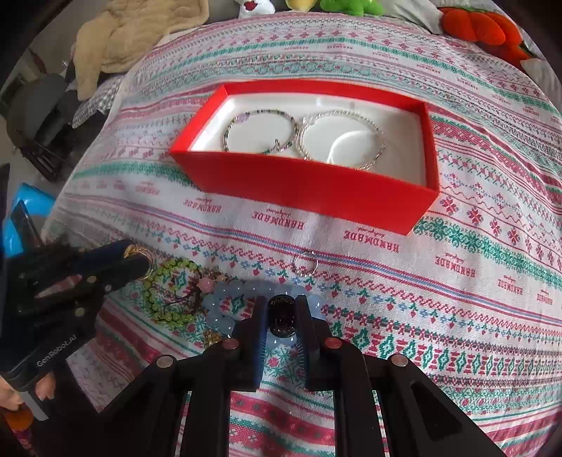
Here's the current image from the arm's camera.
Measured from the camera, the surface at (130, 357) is 13.8cm away.
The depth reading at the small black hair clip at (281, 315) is 11.3cm.
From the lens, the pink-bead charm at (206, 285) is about 15.3cm away.
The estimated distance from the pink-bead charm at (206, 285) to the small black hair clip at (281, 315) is 6.9cm.
